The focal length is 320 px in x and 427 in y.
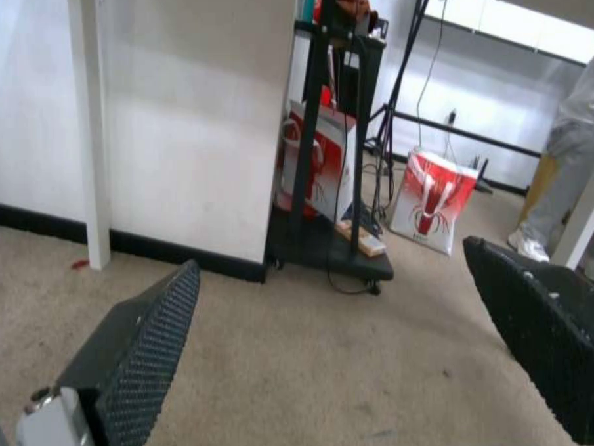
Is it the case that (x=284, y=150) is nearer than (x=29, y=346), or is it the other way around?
(x=29, y=346)

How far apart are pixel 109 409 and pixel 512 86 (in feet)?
11.386

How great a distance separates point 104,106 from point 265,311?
56.7cm

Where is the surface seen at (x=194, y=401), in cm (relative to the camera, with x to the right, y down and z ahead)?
(-19.4, 25.5, 60.5)

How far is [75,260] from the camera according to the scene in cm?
85.3

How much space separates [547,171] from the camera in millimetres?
1817

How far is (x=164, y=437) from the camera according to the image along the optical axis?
538mm

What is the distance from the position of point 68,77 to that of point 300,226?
67.9cm

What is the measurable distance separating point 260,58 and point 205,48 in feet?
0.433

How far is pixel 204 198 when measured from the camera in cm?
88.2

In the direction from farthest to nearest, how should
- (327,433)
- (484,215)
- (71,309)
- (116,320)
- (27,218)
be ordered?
1. (484,215)
2. (27,218)
3. (71,309)
4. (327,433)
5. (116,320)

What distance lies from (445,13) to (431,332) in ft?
6.898

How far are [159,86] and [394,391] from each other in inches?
31.08

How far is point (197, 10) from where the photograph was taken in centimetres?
74.7

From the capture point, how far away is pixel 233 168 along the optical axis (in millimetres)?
858

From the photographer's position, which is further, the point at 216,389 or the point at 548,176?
the point at 548,176

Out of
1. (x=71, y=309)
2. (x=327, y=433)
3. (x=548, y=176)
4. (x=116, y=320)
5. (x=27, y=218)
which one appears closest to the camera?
(x=116, y=320)

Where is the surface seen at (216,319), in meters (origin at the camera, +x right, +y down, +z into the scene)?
(-0.199, 0.181, 0.792)

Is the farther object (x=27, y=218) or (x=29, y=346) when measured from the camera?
(x=27, y=218)

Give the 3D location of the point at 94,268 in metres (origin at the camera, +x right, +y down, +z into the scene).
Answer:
(-0.535, 0.090, 0.846)

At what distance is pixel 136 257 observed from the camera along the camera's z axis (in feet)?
3.020

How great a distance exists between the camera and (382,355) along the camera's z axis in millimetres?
823

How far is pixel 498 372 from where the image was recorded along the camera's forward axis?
869 millimetres
